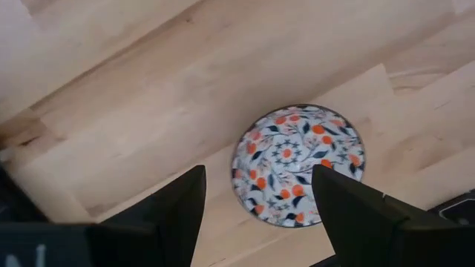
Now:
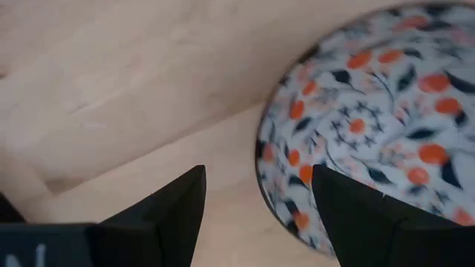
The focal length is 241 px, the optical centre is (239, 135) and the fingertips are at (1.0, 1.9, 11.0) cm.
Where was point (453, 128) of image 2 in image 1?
[331, 151]
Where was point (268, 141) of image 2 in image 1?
[237, 168]
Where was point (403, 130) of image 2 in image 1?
[310, 153]
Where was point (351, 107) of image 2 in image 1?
[281, 143]
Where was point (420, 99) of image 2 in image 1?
[315, 137]
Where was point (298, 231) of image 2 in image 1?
[258, 215]
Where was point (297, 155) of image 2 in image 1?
[255, 173]
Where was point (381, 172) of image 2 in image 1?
[303, 177]
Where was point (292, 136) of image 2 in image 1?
[251, 163]
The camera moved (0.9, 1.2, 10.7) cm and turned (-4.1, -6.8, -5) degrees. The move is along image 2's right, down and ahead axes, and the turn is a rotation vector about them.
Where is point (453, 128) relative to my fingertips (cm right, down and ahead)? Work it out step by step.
Match in image 1: (331, 151)
Lens distortion: small
Without the rotation = (331, 151) rotated by (4.1, 6.8, 5) degrees = (364, 144)
Parallax in x = 364 - 453 = -89 px
Pixels from centre = 364 - 239 = 125 px
Depth = (focal length * move right - pixels from centre * move ahead) / parallax = (241 * 0.9 - 125 * 10.7) / (-89) = (216.9 - 1337.5) / (-89) = -1120.6 / (-89) = 12.6 cm
Right of the camera = (x - centre x) * depth / focal length = (453 - 239) * 12.6 / 241 = 11.2 cm
Down from the camera = (y - centre y) * depth / focal length = (128 - 135) * 12.6 / 241 = -0.4 cm
From the fingertips = (right, down, depth) - fingertips = (11.2, -0.4, 12.6) - (1.0, 1.9, 11.0) = (10.2, -2.3, 1.6) cm
Would the fingertips close on that exact spot? no
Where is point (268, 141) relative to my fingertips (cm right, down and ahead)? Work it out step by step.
Match in image 1: (237, 168)
Lens distortion: small, but the parallax is too slight for a reliable depth
Depth ~ 11.2 cm
Right of the camera = (x - centre x) * depth / focal length = (268 - 239) * 11.2 / 241 = 1.3 cm
Down from the camera = (y - centre y) * depth / focal length = (141 - 135) * 11.2 / 241 = 0.3 cm
From the fingertips = (right, down, depth) - fingertips = (1.3, 0.3, 11.2) - (1.0, 1.9, 11.0) = (0.3, -1.6, 0.2) cm
Would the fingertips close on that exact spot? maybe
